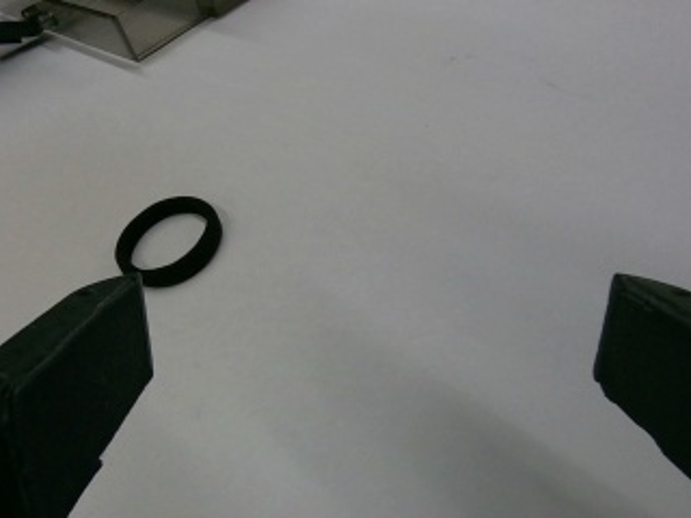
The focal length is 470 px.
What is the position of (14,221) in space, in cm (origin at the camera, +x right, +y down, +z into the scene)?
(-16.6, -1.9, 22.7)

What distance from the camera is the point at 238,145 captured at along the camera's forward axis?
0.241 meters

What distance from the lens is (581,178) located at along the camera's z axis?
0.641ft

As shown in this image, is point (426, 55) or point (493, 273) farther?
point (426, 55)

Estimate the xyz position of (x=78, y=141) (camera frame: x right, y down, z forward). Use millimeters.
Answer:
(-155, -68, 265)

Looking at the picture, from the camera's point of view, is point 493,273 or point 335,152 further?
point 335,152

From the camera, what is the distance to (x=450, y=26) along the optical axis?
288 millimetres

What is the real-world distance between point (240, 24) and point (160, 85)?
0.266 feet

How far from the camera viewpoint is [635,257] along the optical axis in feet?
0.551

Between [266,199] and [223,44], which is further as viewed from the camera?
[223,44]

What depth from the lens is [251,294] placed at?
18.0 cm

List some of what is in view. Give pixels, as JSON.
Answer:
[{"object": "black rubber ring", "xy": [169, 238]}]

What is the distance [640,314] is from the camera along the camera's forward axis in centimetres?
8.2

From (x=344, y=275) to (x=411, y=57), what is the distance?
0.521 feet

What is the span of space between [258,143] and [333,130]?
0.039 metres

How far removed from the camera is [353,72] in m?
0.271

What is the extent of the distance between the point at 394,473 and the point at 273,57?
25.5cm

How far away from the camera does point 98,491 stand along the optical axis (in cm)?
14.0
